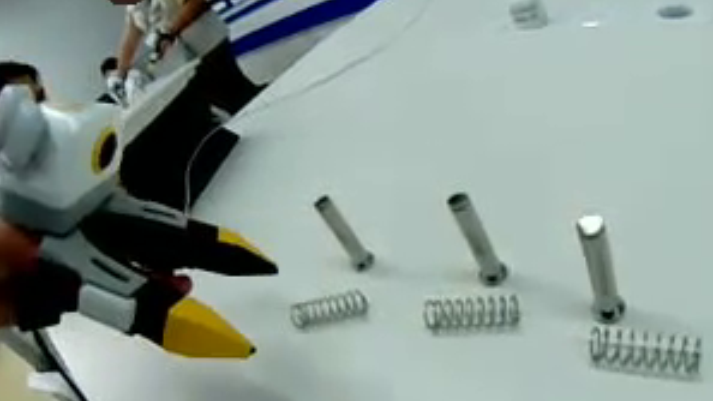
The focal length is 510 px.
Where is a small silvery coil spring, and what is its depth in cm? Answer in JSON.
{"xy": [493, 310], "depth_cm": 26.0}
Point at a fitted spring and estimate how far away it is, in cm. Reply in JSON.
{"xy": [658, 354], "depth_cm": 19.9}
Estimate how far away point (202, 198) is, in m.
0.607
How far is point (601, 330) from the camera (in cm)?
22.1
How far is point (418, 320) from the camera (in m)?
0.289
